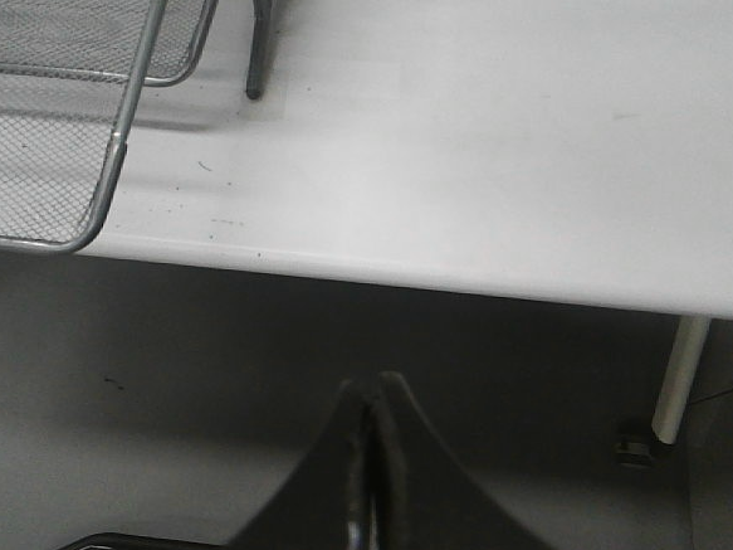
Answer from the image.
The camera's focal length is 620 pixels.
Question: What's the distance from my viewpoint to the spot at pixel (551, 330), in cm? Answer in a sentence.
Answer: That's 110.9 centimeters.

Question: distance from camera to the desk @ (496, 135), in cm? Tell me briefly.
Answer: About 40.3 centimeters from the camera.

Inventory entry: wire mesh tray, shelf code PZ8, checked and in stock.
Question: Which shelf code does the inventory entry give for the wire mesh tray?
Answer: Shelf code PZ8

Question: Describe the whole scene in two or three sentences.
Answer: A white table with a few dark marks on its surface fills the upper part of the view, with metal mesh trays or racks at its left. Below its front edge is a dark grey floor, where a pale table leg stands at the right. A dark, blurry gripper points up from the bottom of the picture.

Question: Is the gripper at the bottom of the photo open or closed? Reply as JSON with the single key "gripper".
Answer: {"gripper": "closed"}

